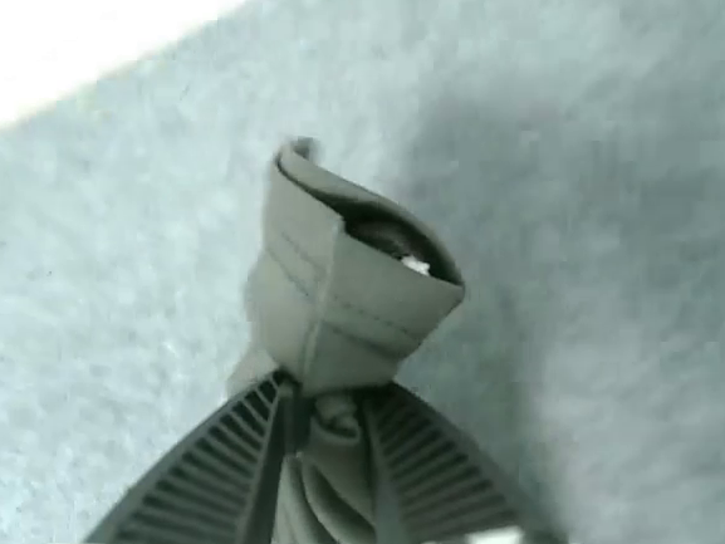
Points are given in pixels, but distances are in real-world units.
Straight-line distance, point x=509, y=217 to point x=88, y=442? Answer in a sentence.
distance from point x=509, y=217 to point x=88, y=442 is roughly 264 millimeters
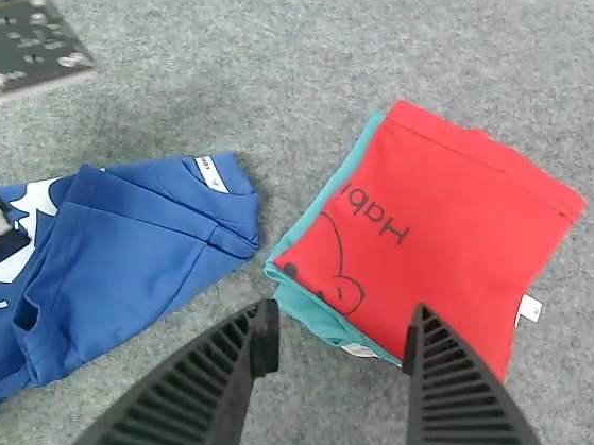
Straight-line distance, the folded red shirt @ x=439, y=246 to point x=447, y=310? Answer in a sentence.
distance from the folded red shirt @ x=439, y=246 to point x=447, y=310 is roughly 47 millimeters
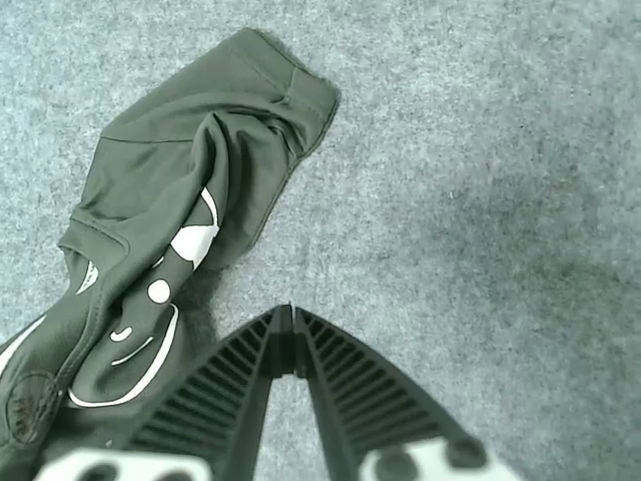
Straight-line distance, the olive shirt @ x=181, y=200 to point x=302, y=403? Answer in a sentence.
distance from the olive shirt @ x=181, y=200 to point x=302, y=403 is roughly 123 millimeters
